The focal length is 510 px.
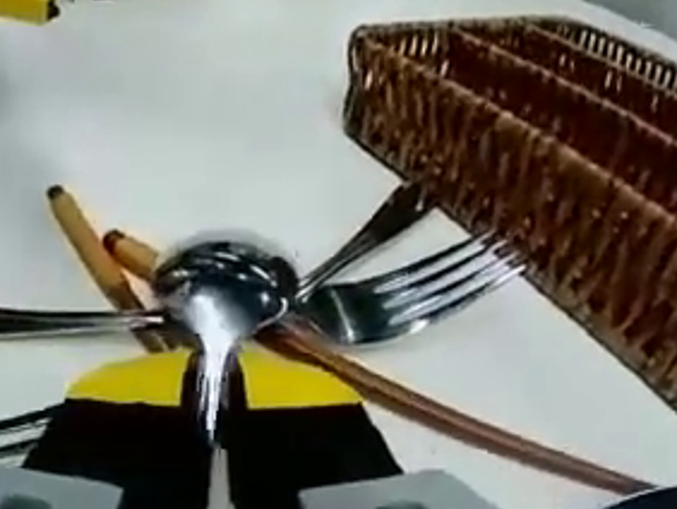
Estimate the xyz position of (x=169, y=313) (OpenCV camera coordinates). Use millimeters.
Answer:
(-48, 18, 144)

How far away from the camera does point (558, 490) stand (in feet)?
0.416

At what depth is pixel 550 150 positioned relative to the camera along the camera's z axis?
0.164 m

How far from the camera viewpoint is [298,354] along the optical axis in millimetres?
148

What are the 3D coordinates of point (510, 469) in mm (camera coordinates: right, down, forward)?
(52, 63, 132)

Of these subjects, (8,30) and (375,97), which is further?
(8,30)

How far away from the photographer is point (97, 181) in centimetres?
19.8

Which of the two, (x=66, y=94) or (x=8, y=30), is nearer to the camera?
(x=66, y=94)

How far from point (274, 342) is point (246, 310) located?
0.013m

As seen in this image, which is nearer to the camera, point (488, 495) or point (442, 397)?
point (488, 495)

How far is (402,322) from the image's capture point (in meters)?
0.164

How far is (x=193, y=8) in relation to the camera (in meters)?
0.441

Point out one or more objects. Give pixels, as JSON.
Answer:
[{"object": "wicker tray", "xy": [661, 226]}]

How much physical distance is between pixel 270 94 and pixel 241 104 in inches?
1.00

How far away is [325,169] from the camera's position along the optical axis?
23.8 centimetres

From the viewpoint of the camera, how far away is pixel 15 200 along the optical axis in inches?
6.94

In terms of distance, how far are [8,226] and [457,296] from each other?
0.551 ft

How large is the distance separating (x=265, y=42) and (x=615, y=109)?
10.91 inches
